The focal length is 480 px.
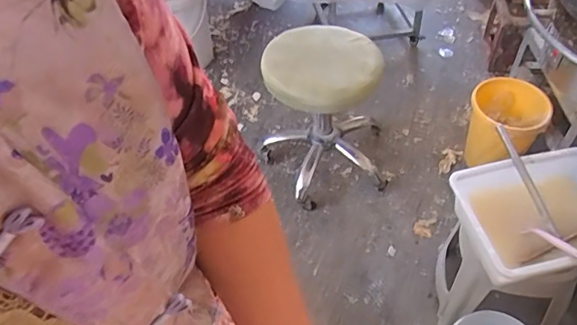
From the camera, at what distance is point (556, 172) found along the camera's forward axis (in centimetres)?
104.4

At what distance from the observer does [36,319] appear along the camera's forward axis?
0.234 m

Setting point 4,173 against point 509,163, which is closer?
point 4,173

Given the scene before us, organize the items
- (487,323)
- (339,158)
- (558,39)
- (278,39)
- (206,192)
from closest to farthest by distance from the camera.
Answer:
(206,192) → (487,323) → (558,39) → (278,39) → (339,158)

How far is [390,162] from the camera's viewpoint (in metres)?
1.657

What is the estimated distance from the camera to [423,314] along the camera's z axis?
4.225 feet

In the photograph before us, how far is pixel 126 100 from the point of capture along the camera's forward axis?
24.5 cm

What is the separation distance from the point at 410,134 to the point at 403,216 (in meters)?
0.376

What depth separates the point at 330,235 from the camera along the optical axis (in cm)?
148.0

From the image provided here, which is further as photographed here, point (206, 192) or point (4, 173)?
point (206, 192)

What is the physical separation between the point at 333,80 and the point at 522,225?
60.5 cm

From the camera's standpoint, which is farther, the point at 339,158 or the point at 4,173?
the point at 339,158

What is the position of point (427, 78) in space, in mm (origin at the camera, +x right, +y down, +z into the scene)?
(591, -353, 1966)

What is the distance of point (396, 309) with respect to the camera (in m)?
1.309

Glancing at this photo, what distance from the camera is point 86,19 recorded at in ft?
0.712

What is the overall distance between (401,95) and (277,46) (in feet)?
2.422

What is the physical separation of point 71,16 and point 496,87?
1482 mm

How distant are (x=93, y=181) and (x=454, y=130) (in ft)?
5.465

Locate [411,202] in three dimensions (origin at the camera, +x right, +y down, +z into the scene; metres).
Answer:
(0.414, 0.132, 1.544)

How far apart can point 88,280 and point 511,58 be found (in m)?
1.923

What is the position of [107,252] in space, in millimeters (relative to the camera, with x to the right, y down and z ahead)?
(-79, 40, 221)

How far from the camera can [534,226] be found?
39.26 inches

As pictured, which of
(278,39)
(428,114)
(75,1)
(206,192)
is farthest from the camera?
(428,114)
